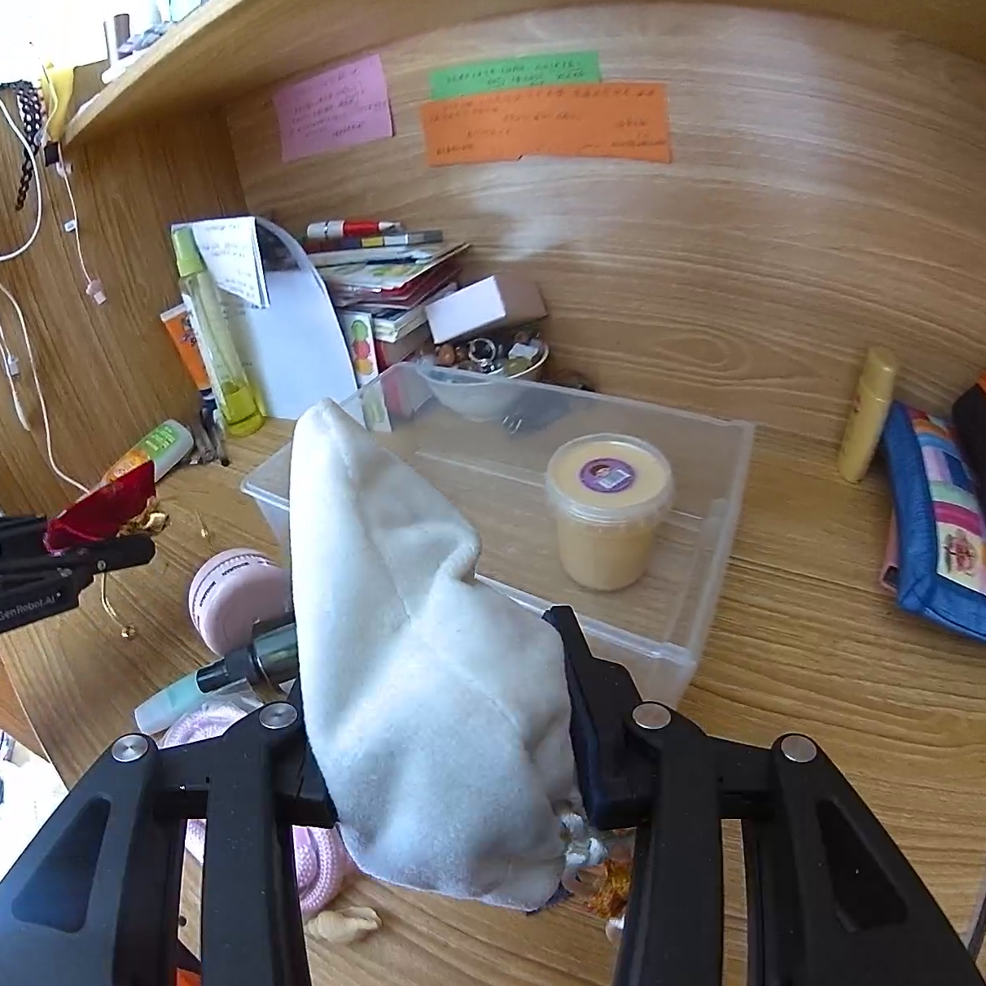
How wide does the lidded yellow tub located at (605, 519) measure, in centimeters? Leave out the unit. 6.1
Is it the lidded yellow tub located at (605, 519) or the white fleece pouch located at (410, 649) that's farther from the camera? lidded yellow tub
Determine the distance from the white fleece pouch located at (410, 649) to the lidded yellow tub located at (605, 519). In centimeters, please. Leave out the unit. 17.0
